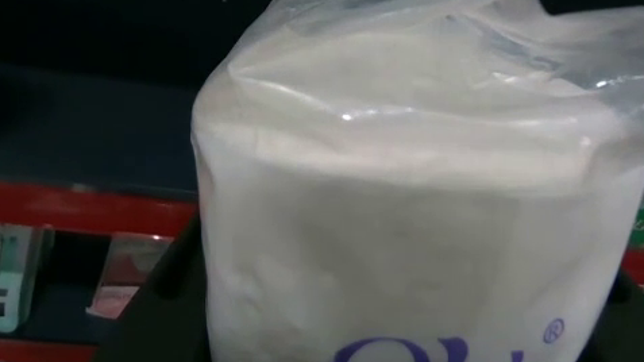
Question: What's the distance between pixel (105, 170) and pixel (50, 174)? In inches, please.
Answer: approx. 1.7 inches

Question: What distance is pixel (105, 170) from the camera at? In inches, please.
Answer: approx. 15.3 inches

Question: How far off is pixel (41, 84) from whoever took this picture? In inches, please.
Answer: approx. 17.4 inches

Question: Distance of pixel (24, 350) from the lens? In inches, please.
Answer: approx. 27.1 inches

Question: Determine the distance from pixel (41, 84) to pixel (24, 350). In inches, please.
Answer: approx. 18.4 inches

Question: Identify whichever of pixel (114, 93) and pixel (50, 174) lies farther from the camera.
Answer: pixel (114, 93)

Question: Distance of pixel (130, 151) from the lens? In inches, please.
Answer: approx. 15.9 inches

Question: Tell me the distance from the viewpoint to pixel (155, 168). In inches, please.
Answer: approx. 15.6 inches

